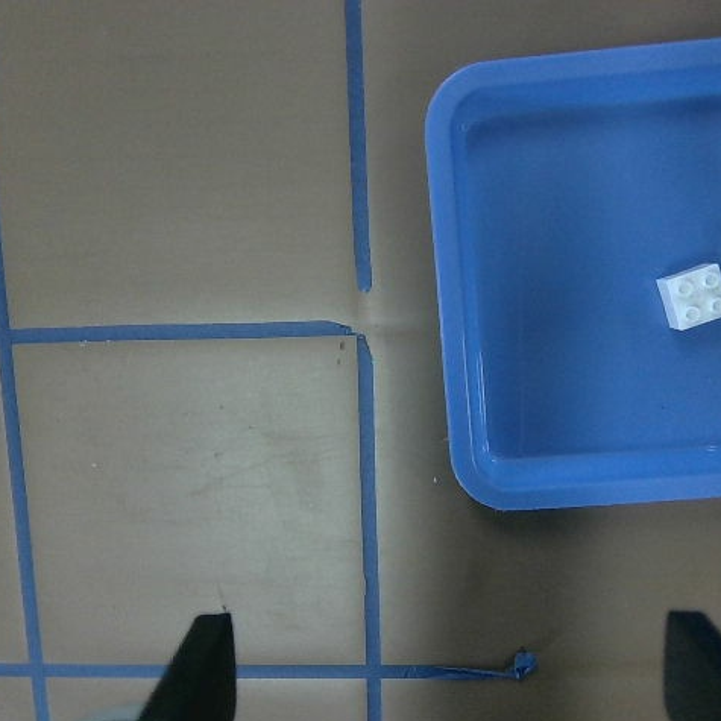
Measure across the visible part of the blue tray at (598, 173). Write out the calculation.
Physical span ≈ 26.6 cm
Edges: (650, 48), (683, 497)
Span in pixels = √((683 - 650)² + (497 - 48)²) = 450 px
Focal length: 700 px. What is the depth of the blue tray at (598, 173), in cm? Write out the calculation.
Distance from the camera = focal length × physical span / span in pixels = 700 × 26.6 / 450 = 41.4 cm
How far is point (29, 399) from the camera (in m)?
0.47
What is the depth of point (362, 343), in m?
0.46
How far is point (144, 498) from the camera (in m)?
0.48
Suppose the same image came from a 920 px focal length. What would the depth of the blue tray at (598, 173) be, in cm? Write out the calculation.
Distance from the camera = focal length × physical span / span in pixels = 920 × 26.6 / 450 = 54.4 cm
